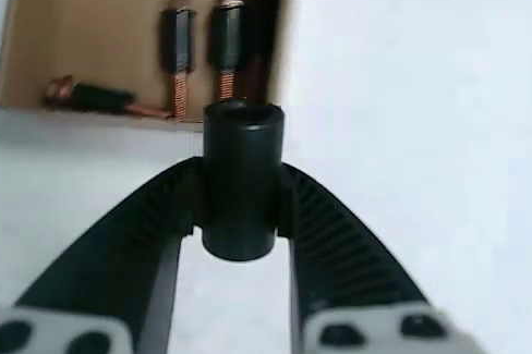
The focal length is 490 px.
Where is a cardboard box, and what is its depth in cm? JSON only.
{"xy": [19, 20], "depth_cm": 27.6}
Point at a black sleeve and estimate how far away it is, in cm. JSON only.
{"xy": [243, 160], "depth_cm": 10.8}
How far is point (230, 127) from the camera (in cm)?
10.8
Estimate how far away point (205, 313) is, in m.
0.283
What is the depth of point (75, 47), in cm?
31.2
